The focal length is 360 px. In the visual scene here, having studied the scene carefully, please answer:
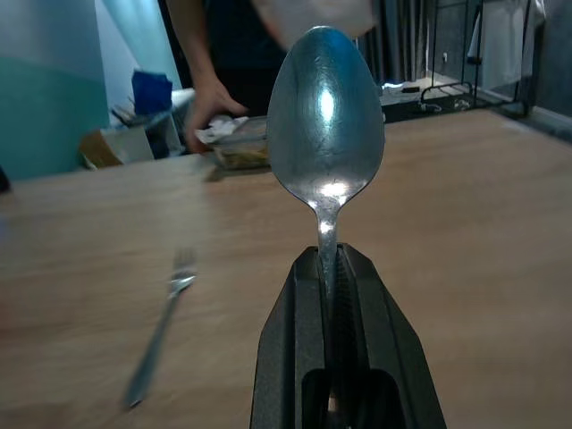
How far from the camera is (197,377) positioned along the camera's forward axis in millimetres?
244

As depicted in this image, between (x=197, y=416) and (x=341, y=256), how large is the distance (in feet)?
0.582

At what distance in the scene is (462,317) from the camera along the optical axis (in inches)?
9.67

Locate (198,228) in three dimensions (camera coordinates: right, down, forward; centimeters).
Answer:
(-10.6, 2.3, 44.1)

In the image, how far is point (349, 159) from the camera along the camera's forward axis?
120 millimetres

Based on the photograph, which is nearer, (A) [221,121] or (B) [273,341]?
(B) [273,341]

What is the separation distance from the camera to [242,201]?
0.492m

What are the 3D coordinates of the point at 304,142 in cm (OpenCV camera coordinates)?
(0.6, -2.2, 12.0)

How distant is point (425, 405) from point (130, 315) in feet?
0.997

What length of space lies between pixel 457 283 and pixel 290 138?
0.215 m

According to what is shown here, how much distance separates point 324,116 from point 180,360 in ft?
0.713

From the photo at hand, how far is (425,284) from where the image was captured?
282 mm

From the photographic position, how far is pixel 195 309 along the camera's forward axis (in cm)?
30.7

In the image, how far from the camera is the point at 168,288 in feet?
1.116

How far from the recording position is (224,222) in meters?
0.444

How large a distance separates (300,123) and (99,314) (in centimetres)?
29.2

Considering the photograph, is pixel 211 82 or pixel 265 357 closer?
pixel 265 357

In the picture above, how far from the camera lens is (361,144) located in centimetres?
12.1

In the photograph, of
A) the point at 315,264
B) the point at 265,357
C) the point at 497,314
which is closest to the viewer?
the point at 265,357

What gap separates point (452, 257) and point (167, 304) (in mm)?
248

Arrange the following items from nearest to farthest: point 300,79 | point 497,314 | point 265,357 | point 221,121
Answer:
point 265,357 → point 300,79 → point 497,314 → point 221,121

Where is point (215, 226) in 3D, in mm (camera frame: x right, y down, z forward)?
(-85, 20, 438)

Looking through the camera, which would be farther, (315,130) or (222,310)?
(222,310)
